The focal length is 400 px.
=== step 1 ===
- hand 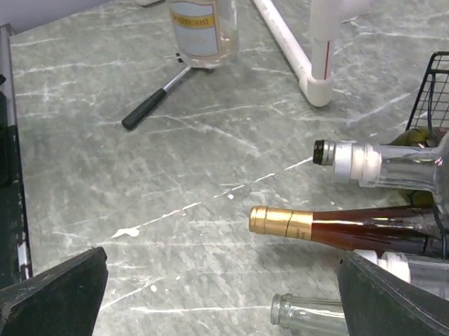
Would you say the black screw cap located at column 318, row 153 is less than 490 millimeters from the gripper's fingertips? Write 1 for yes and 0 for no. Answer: 1
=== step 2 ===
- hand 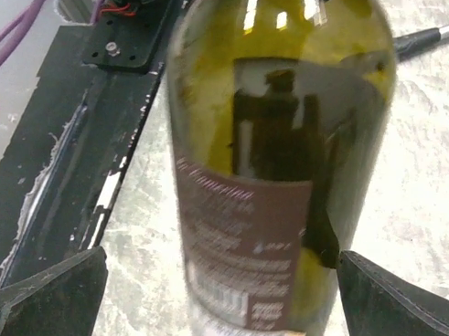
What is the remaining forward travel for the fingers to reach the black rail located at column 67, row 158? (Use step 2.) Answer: Around 175 millimeters to go.
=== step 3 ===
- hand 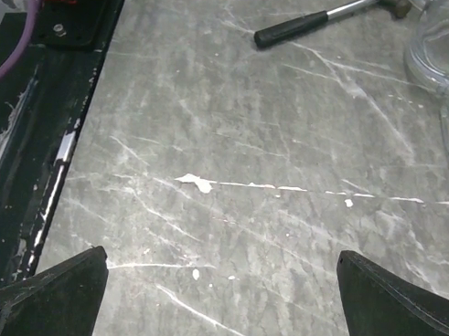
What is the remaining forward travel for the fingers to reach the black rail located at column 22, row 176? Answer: I'd say 176 millimeters.
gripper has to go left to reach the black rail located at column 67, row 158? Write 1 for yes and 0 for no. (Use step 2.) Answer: 1
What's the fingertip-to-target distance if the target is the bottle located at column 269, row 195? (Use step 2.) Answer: The gap is 42 millimeters.
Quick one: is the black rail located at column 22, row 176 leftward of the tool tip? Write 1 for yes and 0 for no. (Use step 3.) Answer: 1
